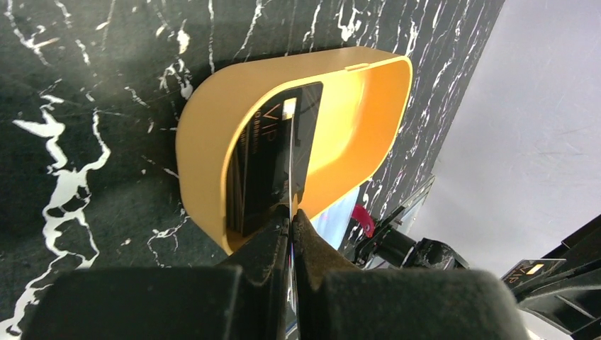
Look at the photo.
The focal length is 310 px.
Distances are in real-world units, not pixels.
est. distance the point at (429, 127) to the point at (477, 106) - 219 millimeters
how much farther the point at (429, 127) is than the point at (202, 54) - 393 millimeters
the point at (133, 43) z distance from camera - 117 millimeters
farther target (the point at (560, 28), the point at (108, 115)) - the point at (560, 28)
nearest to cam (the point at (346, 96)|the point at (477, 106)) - the point at (346, 96)
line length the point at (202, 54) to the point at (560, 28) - 688 millimeters
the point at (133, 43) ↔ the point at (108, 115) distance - 30 millimeters
